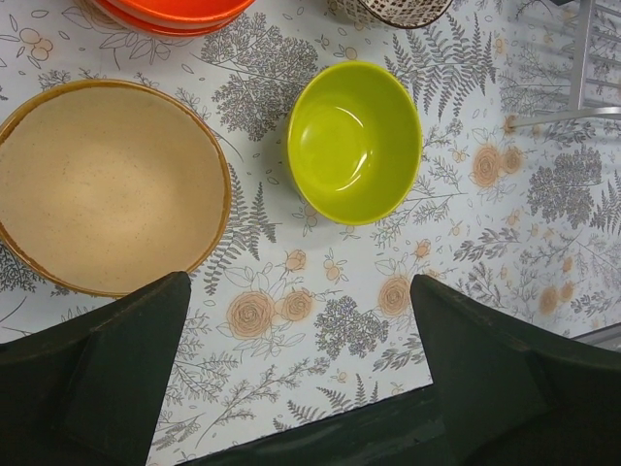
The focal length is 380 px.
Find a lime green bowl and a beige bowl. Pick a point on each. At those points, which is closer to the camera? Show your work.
Lime green bowl: at (354, 141), depth ~ 31.4 cm
Beige bowl: at (107, 184), depth ~ 23.6 cm
Compare the depths: 23.6 < 31.4
Closer: beige bowl
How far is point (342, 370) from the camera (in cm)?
35.6
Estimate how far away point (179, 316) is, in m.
0.138
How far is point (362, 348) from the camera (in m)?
0.363
